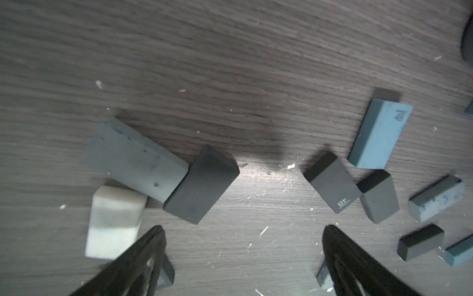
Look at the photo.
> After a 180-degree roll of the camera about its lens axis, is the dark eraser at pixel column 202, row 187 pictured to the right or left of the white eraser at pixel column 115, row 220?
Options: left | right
left
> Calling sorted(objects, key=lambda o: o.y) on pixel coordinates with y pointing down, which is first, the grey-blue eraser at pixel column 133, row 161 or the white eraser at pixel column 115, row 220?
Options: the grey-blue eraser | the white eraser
the grey-blue eraser
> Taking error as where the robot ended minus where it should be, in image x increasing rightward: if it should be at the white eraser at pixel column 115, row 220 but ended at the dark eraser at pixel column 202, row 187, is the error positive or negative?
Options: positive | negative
positive
